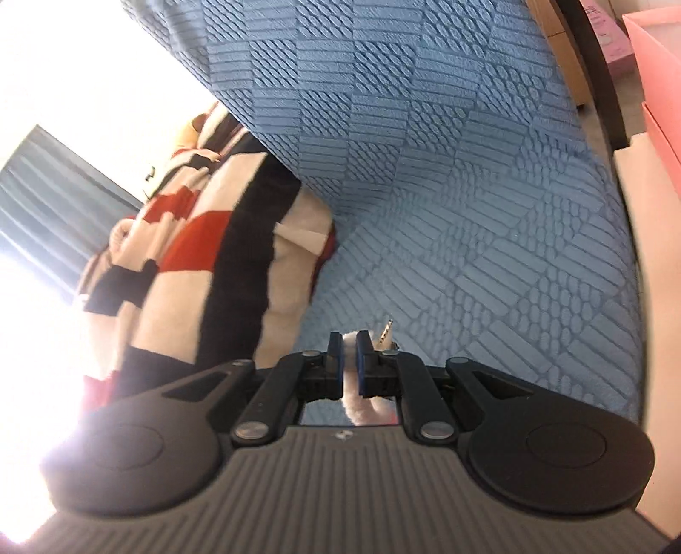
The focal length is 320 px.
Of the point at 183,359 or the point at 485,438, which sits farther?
the point at 183,359

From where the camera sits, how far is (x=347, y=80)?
27.8 cm

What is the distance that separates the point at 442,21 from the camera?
0.198 m

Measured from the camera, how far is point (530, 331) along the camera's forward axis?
20.8 cm

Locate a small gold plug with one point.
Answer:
[386,333]

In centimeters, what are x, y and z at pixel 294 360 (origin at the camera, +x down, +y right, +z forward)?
(2.9, -1.5, 9.2)

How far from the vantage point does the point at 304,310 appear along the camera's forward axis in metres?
0.416

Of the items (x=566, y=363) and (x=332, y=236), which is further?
(x=332, y=236)

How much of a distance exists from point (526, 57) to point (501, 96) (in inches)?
1.93

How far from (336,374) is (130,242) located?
56.7cm

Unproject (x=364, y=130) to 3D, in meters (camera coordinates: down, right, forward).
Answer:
(-0.149, 0.022, 0.323)

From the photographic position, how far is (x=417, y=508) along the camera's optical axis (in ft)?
0.124

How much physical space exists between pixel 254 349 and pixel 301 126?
271 mm

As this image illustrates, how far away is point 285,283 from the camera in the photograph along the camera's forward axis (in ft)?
1.331

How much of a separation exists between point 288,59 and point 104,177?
2463 millimetres

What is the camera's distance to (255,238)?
39.4cm

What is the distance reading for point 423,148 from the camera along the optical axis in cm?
31.9

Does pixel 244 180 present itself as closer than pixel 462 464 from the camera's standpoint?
No
